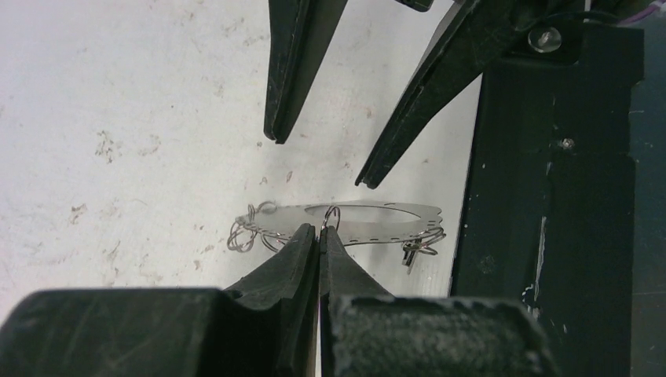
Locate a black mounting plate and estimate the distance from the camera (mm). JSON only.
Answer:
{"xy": [550, 236], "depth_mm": 282}

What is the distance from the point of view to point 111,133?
344 millimetres

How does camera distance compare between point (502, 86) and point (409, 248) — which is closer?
point (409, 248)

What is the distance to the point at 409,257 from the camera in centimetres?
28.7

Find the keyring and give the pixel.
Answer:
(393,228)

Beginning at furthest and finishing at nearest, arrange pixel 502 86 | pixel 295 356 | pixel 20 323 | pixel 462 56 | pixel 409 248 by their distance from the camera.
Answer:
pixel 502 86
pixel 409 248
pixel 462 56
pixel 295 356
pixel 20 323

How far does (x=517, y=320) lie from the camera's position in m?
0.031

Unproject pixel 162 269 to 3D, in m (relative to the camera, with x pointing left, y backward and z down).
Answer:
(0.152, -0.303, 0.069)

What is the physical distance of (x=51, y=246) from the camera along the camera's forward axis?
318 millimetres

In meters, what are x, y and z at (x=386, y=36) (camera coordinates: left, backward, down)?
(-0.057, -0.346, -0.160)

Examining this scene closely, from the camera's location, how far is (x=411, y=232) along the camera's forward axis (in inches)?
11.53

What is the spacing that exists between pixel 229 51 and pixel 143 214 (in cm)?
18.8

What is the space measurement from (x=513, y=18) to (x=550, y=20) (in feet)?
1.012

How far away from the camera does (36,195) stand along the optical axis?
1.093 ft

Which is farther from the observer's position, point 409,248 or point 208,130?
point 208,130

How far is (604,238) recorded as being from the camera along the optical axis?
0.278m

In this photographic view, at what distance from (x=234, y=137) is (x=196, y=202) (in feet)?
0.236

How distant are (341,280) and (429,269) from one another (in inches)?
8.67

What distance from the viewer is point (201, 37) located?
366 millimetres
